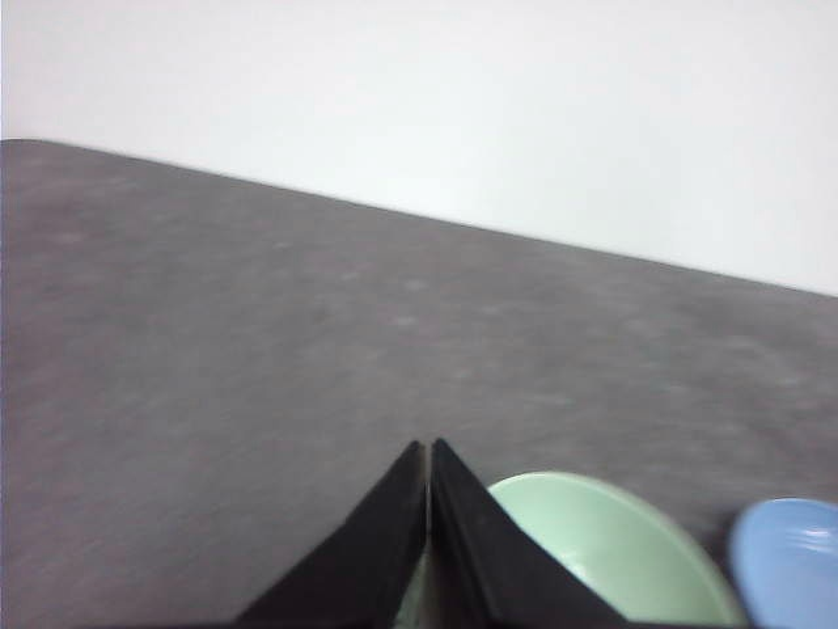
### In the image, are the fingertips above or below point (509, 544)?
above

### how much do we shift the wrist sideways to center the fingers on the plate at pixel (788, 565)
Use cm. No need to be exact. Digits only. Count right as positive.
23

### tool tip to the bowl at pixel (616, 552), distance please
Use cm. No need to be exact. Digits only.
24

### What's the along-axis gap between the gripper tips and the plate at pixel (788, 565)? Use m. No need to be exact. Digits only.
0.20

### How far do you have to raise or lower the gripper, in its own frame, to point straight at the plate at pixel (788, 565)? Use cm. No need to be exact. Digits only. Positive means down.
21

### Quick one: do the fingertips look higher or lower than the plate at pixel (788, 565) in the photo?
higher

